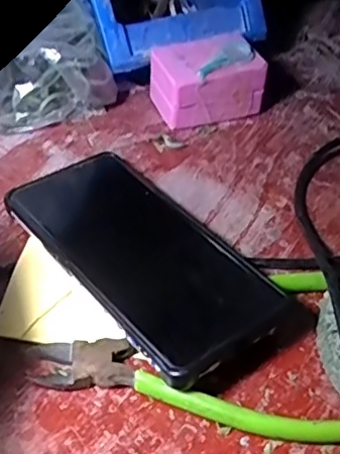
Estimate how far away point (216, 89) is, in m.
0.400
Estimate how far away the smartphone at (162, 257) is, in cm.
32.9
